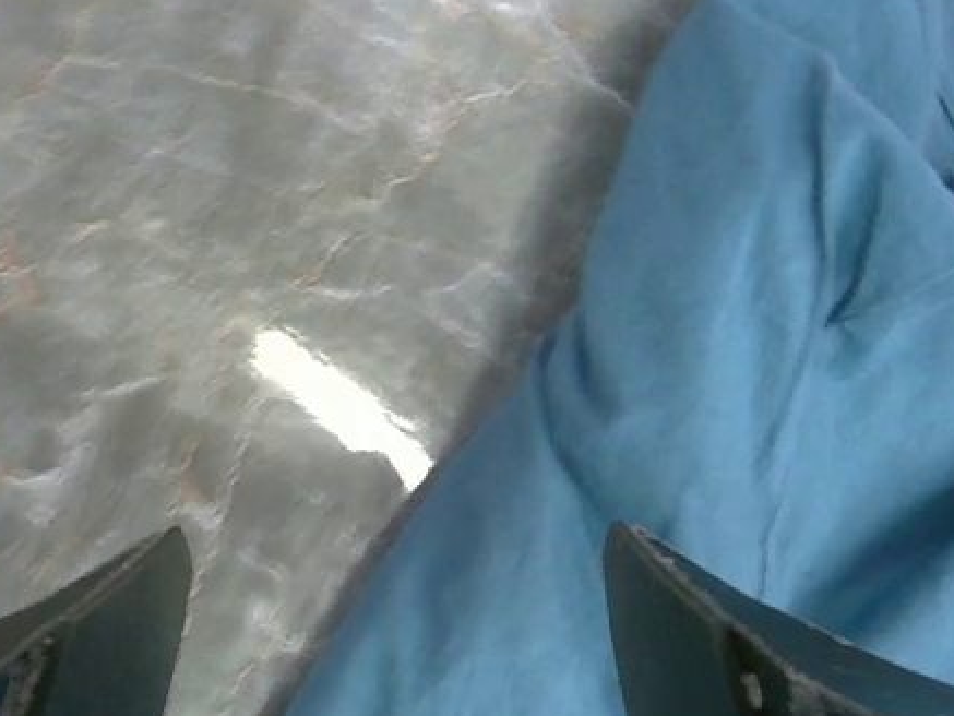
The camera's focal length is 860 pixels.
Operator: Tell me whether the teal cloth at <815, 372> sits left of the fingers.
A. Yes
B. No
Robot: B.
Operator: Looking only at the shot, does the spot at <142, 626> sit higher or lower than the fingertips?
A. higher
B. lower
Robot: B.
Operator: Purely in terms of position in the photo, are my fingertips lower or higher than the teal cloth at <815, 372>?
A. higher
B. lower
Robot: B.
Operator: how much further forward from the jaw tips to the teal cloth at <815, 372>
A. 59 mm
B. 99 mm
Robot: A.
